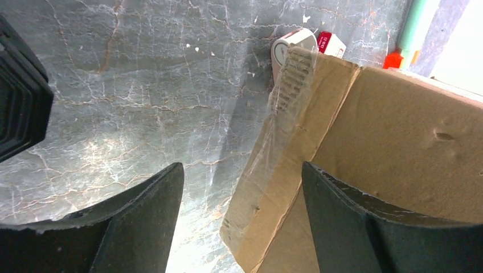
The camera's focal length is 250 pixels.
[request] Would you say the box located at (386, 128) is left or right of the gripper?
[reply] right
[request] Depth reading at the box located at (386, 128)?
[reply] 122 mm
